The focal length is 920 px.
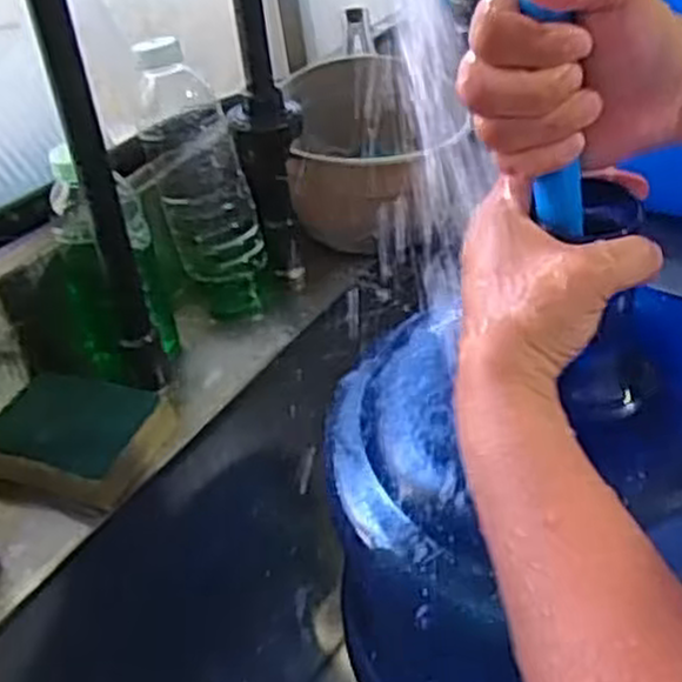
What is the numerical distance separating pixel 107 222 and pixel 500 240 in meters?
0.28

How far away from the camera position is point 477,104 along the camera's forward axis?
35.2cm

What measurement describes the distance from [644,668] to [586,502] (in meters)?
0.06

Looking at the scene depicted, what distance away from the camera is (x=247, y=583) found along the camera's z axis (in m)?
0.90

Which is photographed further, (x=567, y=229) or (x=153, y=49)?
(x=153, y=49)

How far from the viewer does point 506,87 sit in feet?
1.12

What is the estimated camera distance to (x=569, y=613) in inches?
12.12

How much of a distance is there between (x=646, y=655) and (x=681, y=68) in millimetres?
220

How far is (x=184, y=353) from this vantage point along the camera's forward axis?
68.9cm

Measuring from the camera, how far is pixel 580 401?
0.42m

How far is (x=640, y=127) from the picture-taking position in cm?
36.4

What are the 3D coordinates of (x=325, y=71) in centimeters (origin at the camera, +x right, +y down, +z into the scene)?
(-1.2, -23.5, 78.3)

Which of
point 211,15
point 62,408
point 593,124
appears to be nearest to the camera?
point 593,124

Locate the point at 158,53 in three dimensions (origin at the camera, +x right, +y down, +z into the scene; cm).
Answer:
(-12.2, -19.7, 62.8)

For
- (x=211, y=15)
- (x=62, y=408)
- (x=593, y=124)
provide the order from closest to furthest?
(x=593, y=124), (x=62, y=408), (x=211, y=15)

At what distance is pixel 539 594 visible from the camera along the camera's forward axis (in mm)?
318

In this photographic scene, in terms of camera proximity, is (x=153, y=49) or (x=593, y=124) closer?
(x=593, y=124)

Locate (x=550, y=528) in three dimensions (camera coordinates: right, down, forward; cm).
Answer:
(7.6, 6.5, 32.8)

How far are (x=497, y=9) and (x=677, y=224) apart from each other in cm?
43.5

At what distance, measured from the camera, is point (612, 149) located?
0.37 m

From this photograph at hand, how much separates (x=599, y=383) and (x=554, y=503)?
11.2 cm

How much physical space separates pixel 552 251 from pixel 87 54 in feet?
1.77
